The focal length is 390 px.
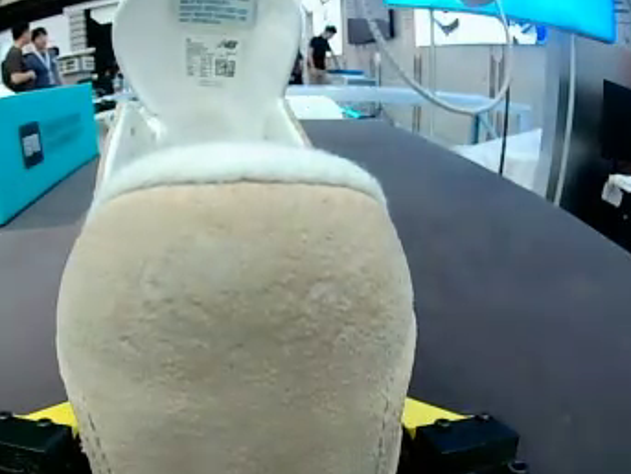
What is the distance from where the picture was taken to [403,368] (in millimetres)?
64

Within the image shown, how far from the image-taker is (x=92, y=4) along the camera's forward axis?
5.182 m

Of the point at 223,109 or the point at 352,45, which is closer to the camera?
the point at 223,109

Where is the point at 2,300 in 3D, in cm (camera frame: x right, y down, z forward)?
(-21.1, 4.3, 20.0)

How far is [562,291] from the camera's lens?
24.6 cm

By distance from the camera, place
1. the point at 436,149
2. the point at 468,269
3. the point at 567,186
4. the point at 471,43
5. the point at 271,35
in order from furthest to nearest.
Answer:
1. the point at 471,43
2. the point at 567,186
3. the point at 436,149
4. the point at 468,269
5. the point at 271,35

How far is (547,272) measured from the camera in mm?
270

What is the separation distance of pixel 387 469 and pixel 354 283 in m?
0.039

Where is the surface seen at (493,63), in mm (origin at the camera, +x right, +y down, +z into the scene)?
(1800, -1661, 3244)

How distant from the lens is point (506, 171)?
5.834ft

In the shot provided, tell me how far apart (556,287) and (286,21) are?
25.6cm

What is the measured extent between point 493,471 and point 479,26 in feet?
14.035

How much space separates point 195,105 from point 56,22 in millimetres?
7720

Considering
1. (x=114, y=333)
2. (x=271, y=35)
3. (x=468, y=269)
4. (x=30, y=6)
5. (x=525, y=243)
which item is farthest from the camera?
(x=30, y=6)

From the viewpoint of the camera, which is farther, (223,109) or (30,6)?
(30,6)

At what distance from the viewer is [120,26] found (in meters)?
0.110

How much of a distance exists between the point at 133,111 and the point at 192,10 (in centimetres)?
4.3

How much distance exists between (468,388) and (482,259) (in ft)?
0.474

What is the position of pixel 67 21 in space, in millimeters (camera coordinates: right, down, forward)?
(-4239, -4004, 5141)

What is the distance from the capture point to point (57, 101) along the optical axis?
44.9 centimetres

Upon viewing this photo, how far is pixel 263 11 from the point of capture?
12.0 cm

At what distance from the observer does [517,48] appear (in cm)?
281.8

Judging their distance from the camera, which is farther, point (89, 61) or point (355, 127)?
point (89, 61)
